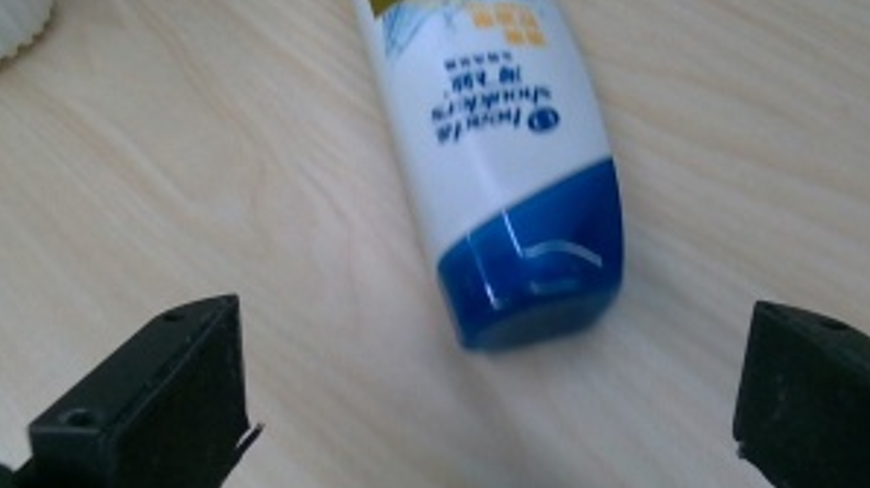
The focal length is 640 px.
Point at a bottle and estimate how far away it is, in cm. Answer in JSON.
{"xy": [497, 153], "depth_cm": 15.8}
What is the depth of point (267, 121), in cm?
21.3
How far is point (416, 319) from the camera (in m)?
0.179
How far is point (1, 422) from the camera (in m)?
0.175
